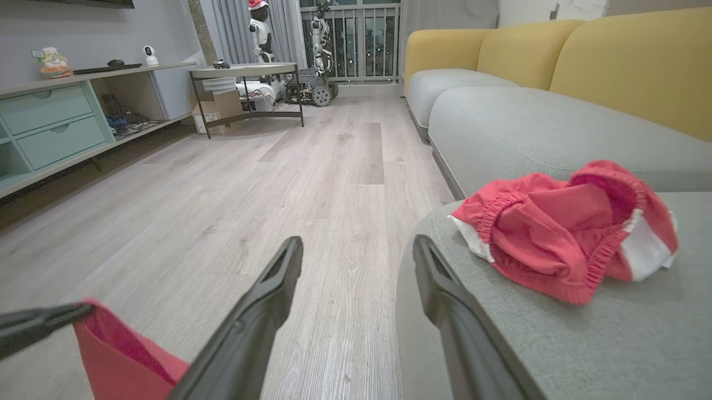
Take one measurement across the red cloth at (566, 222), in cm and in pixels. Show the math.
Physical size ≈ 12.4 cm
Edge pixels: (536, 173), (601, 280)
Size in pixels = √((601 − 536)² + (280 − 173)²) = 125 px
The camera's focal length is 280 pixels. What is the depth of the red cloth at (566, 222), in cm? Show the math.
Depth = focal length × physical size / size in pixels = 280 × 12.4 / 125 = 27.8 cm
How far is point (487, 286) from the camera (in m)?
0.287
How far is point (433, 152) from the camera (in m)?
1.653
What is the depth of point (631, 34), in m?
0.955
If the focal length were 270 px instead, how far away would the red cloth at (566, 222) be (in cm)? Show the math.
Depth = focal length × physical size / size in pixels = 270 × 12.4 / 125 = 26.8 cm
